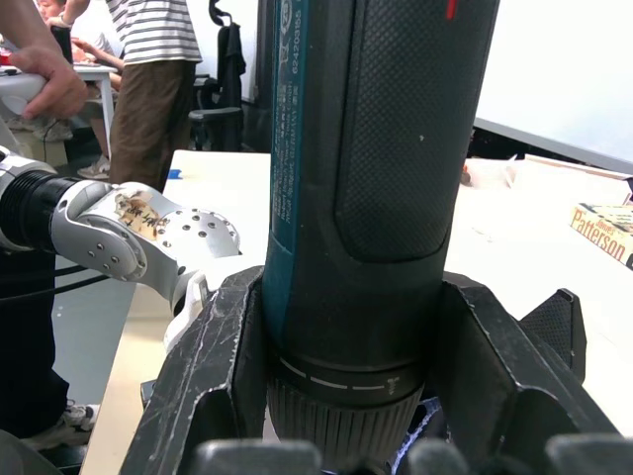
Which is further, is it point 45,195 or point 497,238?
point 497,238

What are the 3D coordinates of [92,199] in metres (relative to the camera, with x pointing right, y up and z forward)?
(-0.153, 0.024, 0.260)

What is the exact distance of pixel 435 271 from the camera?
73 millimetres

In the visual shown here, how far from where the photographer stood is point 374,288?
6.8 centimetres

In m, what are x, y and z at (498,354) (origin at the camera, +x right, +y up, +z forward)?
(0.028, -0.018, 0.060)

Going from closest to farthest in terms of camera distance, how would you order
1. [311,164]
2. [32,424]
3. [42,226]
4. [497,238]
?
[311,164] < [42,226] < [497,238] < [32,424]

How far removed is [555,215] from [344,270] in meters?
0.621

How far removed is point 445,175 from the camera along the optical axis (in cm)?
6.5

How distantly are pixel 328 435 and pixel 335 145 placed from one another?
0.059 m

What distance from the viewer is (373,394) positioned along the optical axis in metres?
0.077

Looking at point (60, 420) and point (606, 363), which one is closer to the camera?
point (606, 363)

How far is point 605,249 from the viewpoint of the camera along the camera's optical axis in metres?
0.483

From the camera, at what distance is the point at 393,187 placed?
0.204 feet

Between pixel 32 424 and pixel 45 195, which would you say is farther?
pixel 32 424

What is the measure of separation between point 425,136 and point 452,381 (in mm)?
46

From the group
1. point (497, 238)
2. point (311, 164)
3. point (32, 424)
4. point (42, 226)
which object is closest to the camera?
point (311, 164)

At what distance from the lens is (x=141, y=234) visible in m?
0.247

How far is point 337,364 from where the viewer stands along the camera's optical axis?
0.243ft

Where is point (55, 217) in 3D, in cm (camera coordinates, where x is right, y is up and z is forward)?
(-17.1, 1.2, 25.0)

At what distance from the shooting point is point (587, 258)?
45.8 centimetres

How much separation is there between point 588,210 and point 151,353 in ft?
1.814

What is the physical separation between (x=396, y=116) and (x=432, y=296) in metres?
0.036

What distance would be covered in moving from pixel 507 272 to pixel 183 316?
33.3 cm
